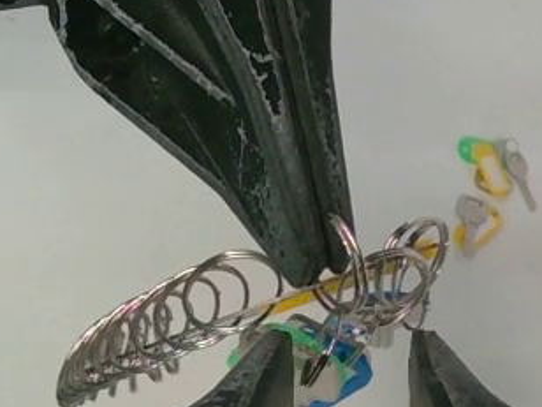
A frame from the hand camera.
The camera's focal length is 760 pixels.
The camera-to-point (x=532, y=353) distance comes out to 0.558 meters.
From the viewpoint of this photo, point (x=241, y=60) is 0.139 meters away.
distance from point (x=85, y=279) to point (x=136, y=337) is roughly 0.310 meters
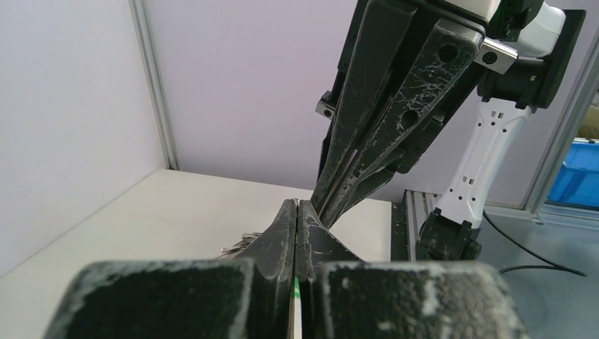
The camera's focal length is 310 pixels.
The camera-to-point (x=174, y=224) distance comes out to 0.704 meters.
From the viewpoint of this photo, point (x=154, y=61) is 0.834 meters away.
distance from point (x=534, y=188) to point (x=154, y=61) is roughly 1.030 meters
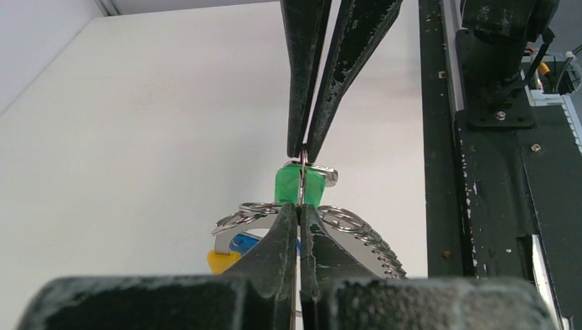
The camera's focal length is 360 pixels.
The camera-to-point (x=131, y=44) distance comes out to 0.713 meters.
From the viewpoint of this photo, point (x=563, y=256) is 0.305 meters away.
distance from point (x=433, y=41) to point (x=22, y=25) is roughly 0.725 meters
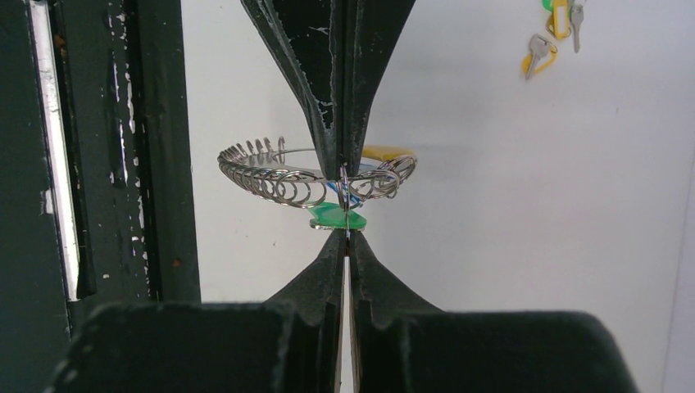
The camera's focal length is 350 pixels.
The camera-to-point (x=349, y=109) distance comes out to 0.112 meters.
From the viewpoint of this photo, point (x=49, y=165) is 0.268 meters away.
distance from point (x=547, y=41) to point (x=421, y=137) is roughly 0.197 meters
